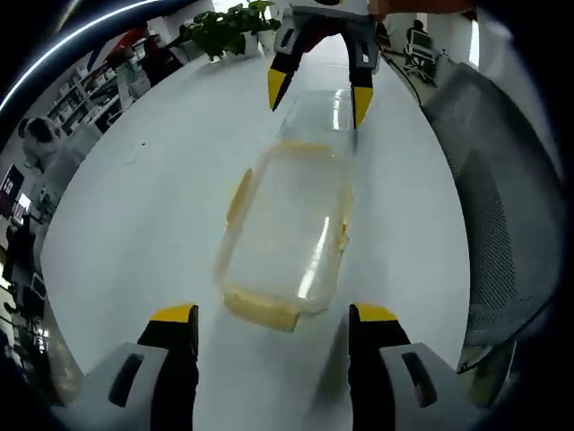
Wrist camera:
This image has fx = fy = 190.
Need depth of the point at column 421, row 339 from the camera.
Around 11.1 cm
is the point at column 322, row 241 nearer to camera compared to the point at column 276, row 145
Yes
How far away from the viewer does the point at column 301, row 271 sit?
Around 16.2 cm
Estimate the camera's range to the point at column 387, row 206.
Around 17.9 cm
